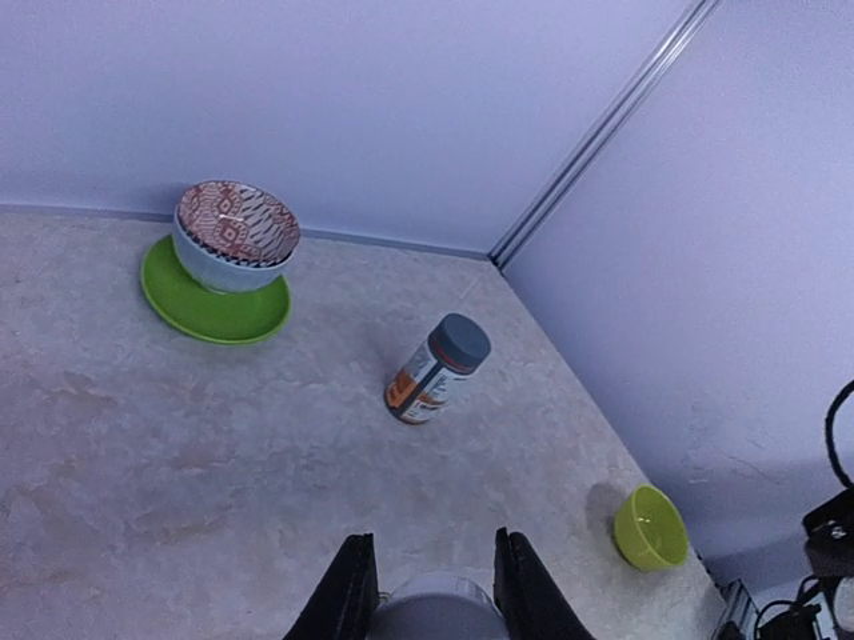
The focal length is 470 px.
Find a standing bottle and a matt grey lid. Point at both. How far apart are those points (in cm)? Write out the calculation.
Standing bottle: at (430, 380), depth ≈ 41.4 cm
Matt grey lid: at (462, 342), depth ≈ 40.0 cm
Gap across the image ≈ 4.4 cm
Depth gap = 41.4 - 40.0 = 1.4 cm
Straight-line distance = √(gap across the image² + depth gap²) = √(4.4² + 1.4²) = 4.6 cm
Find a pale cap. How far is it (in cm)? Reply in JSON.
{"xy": [430, 607], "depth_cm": 7.3}
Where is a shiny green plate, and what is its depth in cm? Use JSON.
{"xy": [214, 310], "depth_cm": 40.5}
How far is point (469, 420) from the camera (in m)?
0.506
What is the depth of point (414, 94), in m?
0.530
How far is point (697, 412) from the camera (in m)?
0.650
